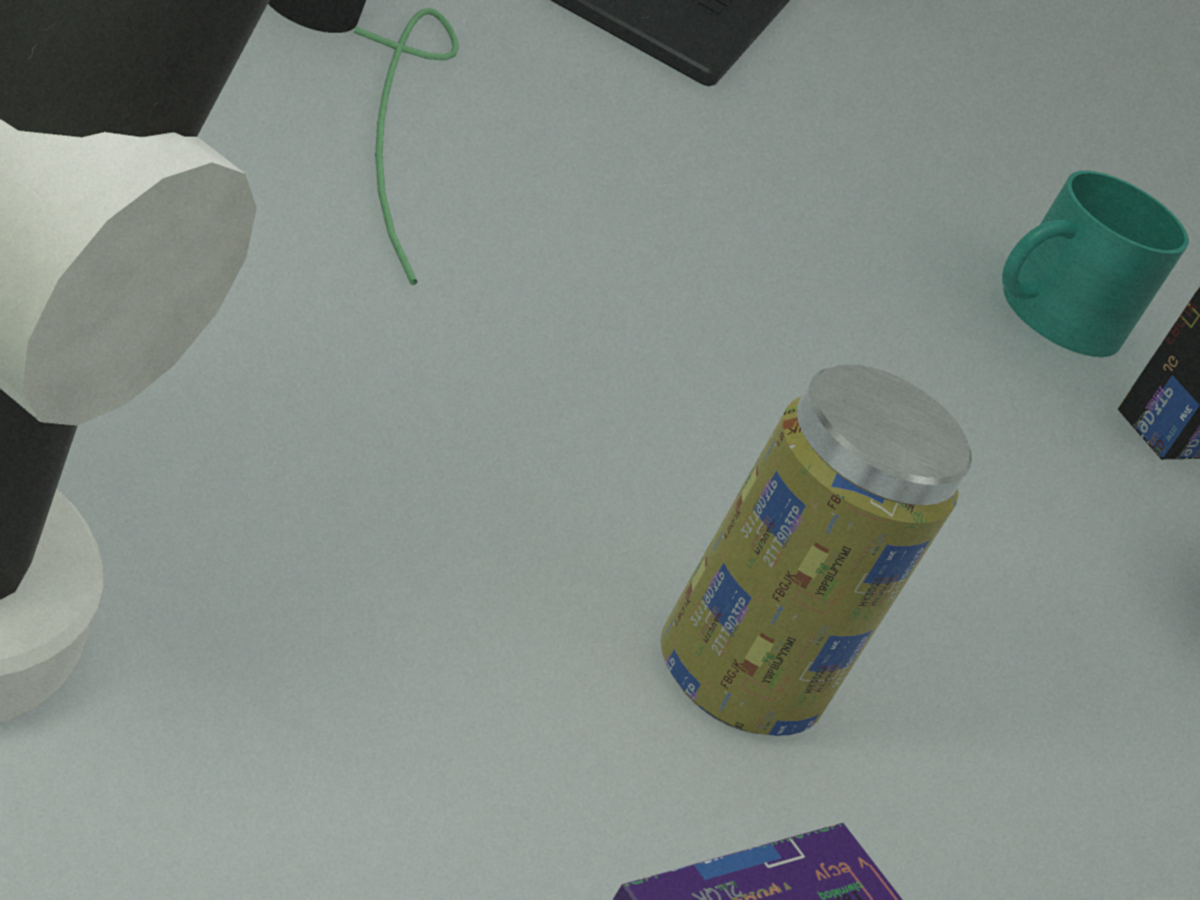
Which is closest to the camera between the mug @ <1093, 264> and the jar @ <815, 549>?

The jar

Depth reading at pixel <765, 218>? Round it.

~4 ft

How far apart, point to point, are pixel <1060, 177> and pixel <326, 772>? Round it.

~3 ft

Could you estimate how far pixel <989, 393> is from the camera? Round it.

~4 ft

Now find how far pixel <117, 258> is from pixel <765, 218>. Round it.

~2 ft

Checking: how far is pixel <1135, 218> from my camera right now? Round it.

~5 ft

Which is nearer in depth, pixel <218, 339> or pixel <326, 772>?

Pixel <326, 772>

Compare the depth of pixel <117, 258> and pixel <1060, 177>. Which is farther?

Pixel <1060, 177>

